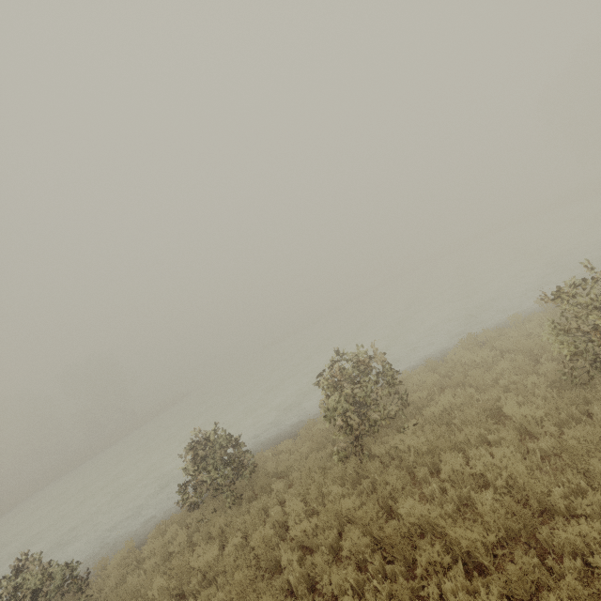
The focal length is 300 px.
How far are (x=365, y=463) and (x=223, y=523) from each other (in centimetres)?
426

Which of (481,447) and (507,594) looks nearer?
(507,594)

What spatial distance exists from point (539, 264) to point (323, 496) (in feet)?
70.1

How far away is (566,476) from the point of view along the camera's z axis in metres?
4.95

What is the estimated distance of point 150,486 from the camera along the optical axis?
16609mm

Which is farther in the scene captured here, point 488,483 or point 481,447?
point 481,447

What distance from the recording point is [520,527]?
453cm

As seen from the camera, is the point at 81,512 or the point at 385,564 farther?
the point at 81,512

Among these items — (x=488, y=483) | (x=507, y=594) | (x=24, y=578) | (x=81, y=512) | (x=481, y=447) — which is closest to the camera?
(x=507, y=594)

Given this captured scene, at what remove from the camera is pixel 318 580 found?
226 inches

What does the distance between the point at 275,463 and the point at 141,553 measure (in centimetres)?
508

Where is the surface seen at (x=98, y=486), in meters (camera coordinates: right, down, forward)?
(-15.44, 14.22, 22.92)

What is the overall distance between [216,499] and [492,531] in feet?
27.7

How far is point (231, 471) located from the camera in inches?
384

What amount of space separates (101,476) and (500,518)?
3137cm

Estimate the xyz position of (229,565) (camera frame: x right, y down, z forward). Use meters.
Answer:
(-1.56, 5.85, 6.63)

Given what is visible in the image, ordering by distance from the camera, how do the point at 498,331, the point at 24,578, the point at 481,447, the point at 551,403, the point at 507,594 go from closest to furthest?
the point at 507,594
the point at 551,403
the point at 481,447
the point at 24,578
the point at 498,331
